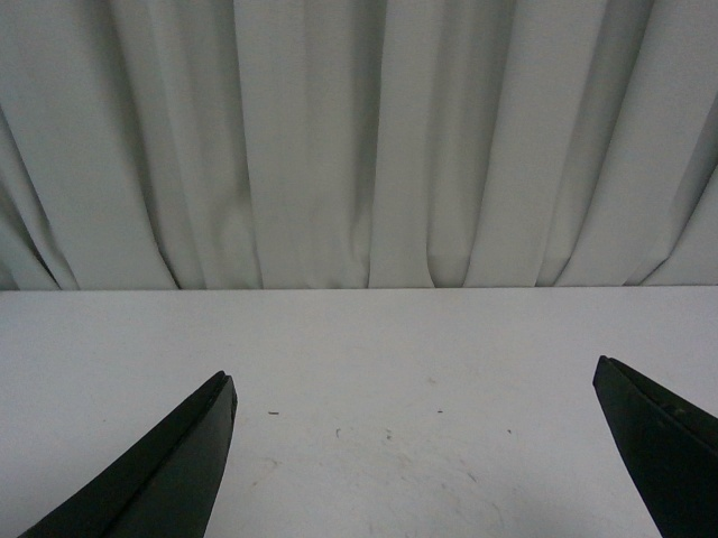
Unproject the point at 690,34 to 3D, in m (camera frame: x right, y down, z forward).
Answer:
(0.302, -0.220, 0.405)

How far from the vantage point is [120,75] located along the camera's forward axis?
1.538 feet

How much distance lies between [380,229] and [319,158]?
113mm

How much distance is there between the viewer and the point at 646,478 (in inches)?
3.32

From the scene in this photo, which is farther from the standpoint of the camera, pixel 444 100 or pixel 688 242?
pixel 688 242

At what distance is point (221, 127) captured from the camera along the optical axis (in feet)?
1.582

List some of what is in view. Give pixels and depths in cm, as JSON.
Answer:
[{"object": "tabletop", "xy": [359, 349], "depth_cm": 50.6}]

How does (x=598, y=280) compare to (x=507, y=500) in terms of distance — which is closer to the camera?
(x=507, y=500)

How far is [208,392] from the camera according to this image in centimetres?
8.9

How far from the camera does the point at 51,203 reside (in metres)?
0.528

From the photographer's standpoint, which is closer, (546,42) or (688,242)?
(546,42)

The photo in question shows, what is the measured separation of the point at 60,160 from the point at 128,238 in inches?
4.42

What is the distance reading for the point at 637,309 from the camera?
564 mm

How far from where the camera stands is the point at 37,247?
57.2cm

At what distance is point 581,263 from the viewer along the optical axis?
0.574 meters

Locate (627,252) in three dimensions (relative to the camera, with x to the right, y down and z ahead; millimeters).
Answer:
(338, -27, 559)

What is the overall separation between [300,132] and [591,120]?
0.311 meters

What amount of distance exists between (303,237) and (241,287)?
0.129 meters
